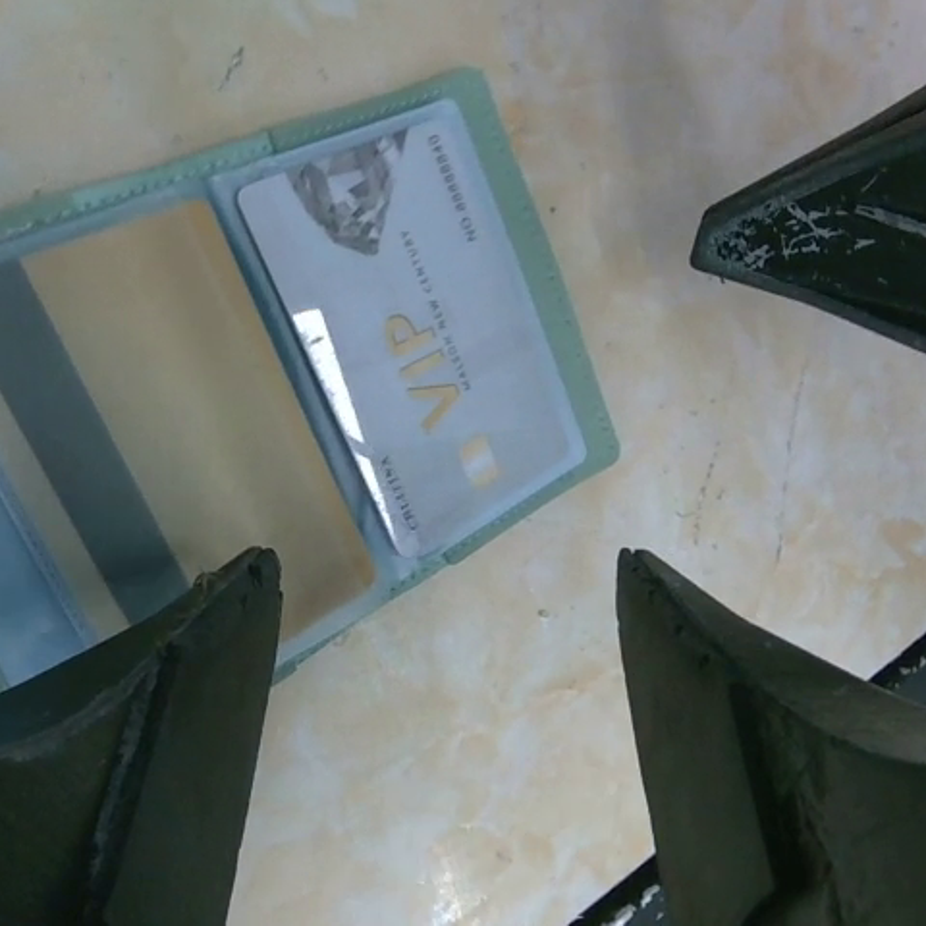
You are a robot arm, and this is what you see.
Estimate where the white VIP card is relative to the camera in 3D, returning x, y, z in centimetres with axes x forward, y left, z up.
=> (18.2, 1.5, 5.1)
